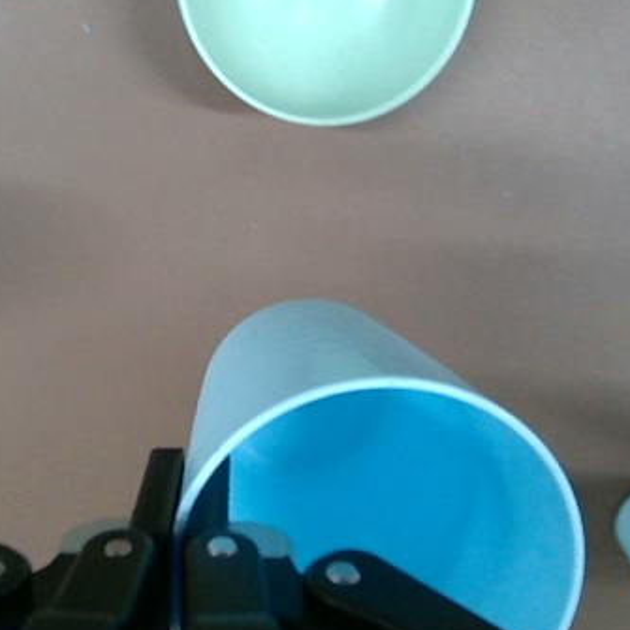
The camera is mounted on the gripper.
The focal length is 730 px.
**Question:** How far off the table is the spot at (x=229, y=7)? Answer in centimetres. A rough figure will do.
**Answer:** The spot at (x=229, y=7) is 2 centimeters above the table.

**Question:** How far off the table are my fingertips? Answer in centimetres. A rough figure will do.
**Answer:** The fingertips are 25 centimeters off the table.

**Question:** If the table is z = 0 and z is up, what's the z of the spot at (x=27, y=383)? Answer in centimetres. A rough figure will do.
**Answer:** The spot at (x=27, y=383) is 0 centimeters above the table.

